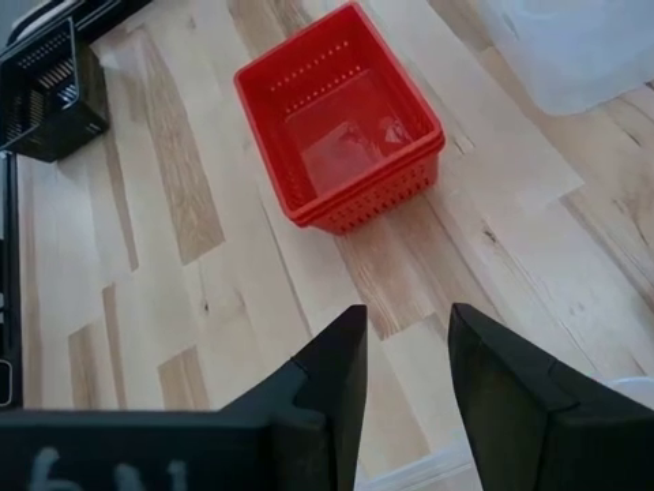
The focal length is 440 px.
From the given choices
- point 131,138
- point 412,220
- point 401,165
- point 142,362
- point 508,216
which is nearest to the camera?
point 401,165

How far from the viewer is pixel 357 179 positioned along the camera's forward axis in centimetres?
27.7

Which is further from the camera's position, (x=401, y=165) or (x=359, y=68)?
(x=359, y=68)

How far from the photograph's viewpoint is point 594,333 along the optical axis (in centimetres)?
25.2

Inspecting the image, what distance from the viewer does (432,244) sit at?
1.041ft

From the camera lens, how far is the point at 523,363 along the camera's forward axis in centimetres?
7.0

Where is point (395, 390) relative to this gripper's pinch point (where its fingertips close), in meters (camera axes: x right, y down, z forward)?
(0.026, 0.076, 0.181)

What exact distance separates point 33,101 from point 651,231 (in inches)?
26.97

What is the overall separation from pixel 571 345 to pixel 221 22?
50.6 centimetres

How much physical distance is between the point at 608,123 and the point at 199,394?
1.190 feet

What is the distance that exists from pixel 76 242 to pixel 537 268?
443mm

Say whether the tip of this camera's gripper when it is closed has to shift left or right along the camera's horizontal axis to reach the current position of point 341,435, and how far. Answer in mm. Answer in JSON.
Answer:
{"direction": "left", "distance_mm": 18}

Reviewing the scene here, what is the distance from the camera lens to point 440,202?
327mm

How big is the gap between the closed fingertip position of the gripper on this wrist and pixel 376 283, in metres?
0.22

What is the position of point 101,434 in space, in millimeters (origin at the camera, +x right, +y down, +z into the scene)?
(-17, 15, 36)

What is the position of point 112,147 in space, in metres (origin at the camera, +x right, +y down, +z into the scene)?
(-0.239, -0.109, 0.519)

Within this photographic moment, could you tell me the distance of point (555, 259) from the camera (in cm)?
27.7

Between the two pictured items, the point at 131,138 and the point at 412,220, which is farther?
the point at 131,138

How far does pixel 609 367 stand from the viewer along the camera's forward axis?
242mm

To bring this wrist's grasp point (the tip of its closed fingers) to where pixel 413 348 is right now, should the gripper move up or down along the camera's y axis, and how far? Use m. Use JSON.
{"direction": "down", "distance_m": 0.050}

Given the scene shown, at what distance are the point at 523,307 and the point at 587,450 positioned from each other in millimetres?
248

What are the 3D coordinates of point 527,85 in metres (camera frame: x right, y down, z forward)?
(0.153, -0.122, 0.325)

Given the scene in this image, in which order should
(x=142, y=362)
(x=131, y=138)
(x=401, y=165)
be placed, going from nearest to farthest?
(x=401, y=165) → (x=142, y=362) → (x=131, y=138)

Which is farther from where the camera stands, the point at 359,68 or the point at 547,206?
the point at 359,68

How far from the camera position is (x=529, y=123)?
1.056ft

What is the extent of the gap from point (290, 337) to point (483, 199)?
0.573 feet

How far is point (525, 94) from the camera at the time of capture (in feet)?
1.09
